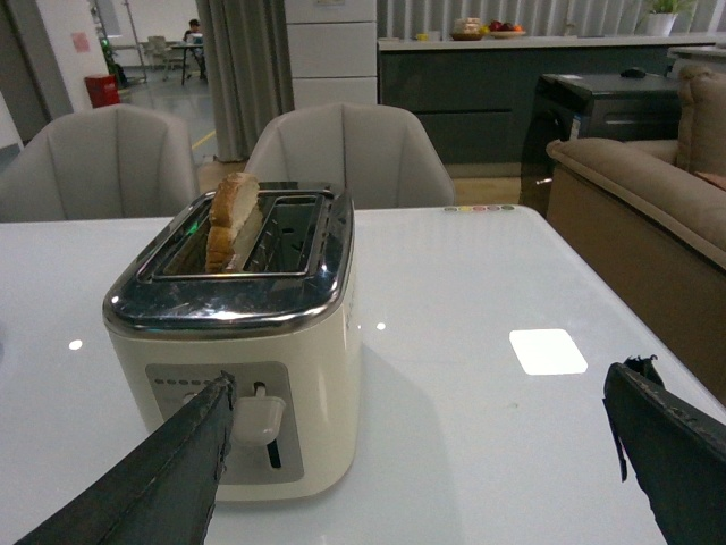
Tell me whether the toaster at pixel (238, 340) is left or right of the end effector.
left
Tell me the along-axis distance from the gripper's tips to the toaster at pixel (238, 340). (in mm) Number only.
122
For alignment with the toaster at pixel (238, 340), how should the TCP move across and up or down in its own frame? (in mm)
left: 78, then down: 84
